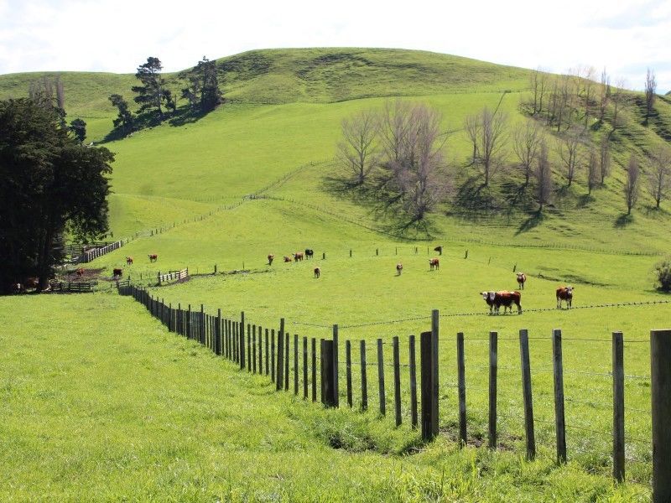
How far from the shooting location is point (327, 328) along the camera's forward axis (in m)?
30.0

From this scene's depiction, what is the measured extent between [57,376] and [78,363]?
7.20ft

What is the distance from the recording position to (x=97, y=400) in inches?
561

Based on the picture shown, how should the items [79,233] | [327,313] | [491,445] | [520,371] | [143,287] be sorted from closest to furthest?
1. [491,445]
2. [520,371]
3. [327,313]
4. [143,287]
5. [79,233]

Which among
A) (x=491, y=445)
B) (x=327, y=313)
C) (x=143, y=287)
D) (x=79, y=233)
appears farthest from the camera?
(x=79, y=233)

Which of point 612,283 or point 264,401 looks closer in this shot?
point 264,401

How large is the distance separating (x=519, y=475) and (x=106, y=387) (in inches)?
445

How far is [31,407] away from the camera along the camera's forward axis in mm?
13641

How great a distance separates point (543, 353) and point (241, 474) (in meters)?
17.2

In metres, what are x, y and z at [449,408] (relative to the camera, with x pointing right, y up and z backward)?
(2.43, -3.37, -13.23)

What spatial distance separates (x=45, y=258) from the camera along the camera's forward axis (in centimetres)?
5606

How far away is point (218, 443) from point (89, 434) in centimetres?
254

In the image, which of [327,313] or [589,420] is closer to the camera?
[589,420]

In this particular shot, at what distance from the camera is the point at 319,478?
8.09 m

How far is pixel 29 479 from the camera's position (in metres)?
8.77

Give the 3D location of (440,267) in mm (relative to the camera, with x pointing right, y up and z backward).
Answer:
(9561, -1486, -56156)

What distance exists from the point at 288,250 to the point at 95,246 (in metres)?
24.2

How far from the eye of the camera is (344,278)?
51.8 metres

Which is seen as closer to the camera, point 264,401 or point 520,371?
point 264,401

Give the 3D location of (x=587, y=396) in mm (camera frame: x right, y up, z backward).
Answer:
(6169, -3562, -15133)

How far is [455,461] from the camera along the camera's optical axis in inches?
353

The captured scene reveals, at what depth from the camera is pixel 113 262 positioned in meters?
67.2

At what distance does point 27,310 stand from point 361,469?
3483 cm
